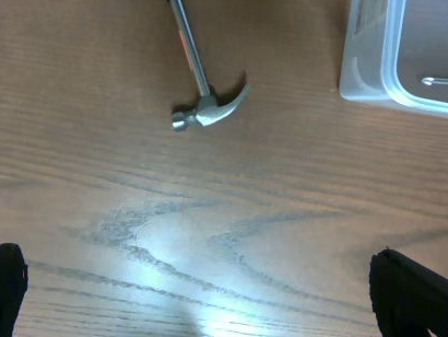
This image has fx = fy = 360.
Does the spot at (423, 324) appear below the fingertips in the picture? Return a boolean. True
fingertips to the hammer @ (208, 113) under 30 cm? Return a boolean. True
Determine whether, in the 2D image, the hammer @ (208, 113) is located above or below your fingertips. Above
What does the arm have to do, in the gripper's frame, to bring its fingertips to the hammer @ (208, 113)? Right 0.7 cm, then down 3.0 cm, then forward 18.7 cm
